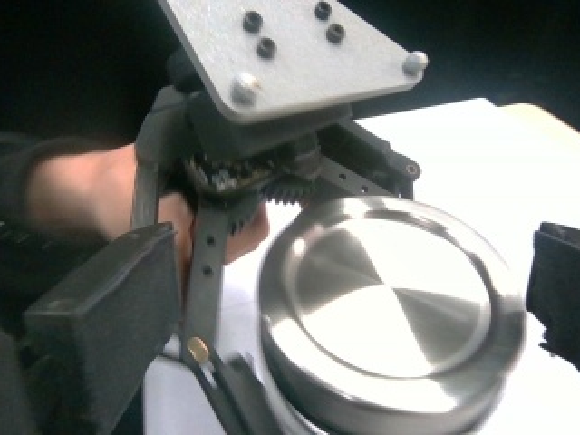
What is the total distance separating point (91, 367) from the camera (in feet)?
0.22

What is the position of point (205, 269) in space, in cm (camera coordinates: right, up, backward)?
(-2.3, -1.4, -11.2)

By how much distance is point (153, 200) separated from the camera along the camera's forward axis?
0.380 ft

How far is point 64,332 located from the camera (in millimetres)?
65

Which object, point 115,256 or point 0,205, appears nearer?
point 115,256

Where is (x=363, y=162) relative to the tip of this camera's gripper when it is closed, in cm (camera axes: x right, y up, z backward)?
(1.4, 3.1, -4.9)

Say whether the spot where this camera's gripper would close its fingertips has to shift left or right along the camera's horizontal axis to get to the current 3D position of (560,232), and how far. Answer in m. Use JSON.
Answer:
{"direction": "right", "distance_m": 0.050}

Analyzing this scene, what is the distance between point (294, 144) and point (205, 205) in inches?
1.34

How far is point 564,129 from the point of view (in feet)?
1.76

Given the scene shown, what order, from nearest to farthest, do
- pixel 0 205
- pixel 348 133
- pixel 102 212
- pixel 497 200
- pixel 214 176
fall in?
pixel 214 176, pixel 348 133, pixel 102 212, pixel 0 205, pixel 497 200

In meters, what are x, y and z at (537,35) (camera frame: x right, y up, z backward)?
(0.745, 0.549, -1.129)

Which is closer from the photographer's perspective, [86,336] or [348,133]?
[86,336]

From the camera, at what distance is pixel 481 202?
0.41m

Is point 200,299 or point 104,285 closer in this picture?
point 104,285

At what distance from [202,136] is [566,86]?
63.31 inches

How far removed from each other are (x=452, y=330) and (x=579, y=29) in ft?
4.99

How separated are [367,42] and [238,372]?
3.44 inches

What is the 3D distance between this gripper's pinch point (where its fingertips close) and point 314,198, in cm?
3.9

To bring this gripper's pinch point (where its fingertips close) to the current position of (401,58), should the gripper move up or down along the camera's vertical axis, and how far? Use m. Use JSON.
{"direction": "up", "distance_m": 0.047}

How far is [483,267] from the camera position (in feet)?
0.30

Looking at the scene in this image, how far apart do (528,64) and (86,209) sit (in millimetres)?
1381

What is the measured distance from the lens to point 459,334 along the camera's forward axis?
0.08 meters

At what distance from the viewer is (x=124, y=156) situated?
0.650ft

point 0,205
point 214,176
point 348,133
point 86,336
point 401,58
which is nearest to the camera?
point 86,336

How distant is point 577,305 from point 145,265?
9.5 centimetres

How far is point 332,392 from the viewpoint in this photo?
74 millimetres

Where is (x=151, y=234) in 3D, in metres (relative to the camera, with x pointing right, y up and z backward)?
(-0.031, -0.004, -0.091)
